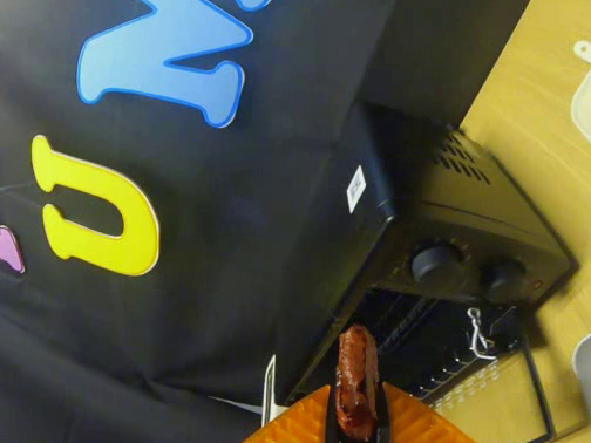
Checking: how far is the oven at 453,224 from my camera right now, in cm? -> 22.9 cm.
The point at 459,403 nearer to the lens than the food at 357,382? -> Nope.
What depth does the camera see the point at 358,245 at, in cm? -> 26.8 cm.
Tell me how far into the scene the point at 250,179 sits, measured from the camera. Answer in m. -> 0.603 m.
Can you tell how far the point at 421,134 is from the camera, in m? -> 0.359 m.
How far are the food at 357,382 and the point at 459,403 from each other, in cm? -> 33.7 cm.
